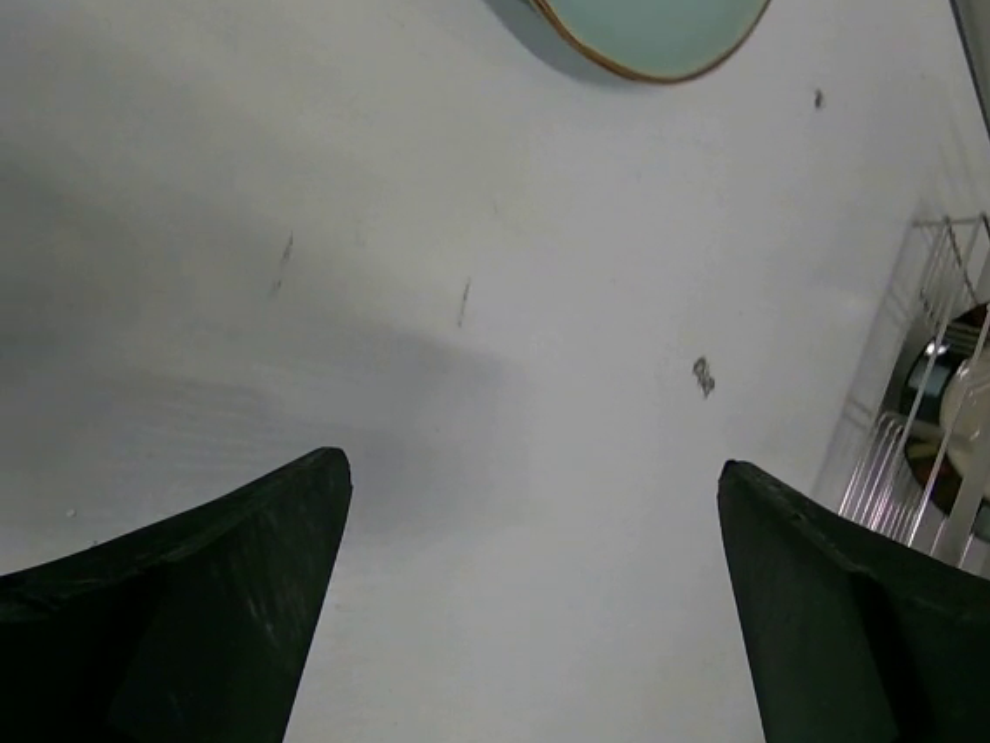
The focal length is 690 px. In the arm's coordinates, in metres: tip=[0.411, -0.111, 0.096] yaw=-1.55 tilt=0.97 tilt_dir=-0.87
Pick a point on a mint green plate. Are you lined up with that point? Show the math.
Mint green plate: pixel (656, 25)
Where the gripper would land if it went straight down: (329, 388)
Error right in the image ≈ 0.132 m
Error up in the image ≈ 0.110 m
Image right, in the arm's axes = (cos(yaw), sin(yaw)) = (cos(-1.55), sin(-1.55)) = (0.021, -1.000)
Image up, in the arm's axes = (-sin(yaw), cos(yaw)) = (1.000, 0.021)
Move = error right × image right + error up × image up = 0.132 × (0.021, -1.000) + 0.110 × (1.000, 0.021) = (0.113, -0.130) m
Target = tip + move = (0.411, -0.111) + (0.113, -0.130) = (0.524, -0.241) m
Distance to move = √(0.113² + (-0.130)²) = 0.172 m
Lined up (within 0.02 m)? 0.172 ≥ 0.02, so no
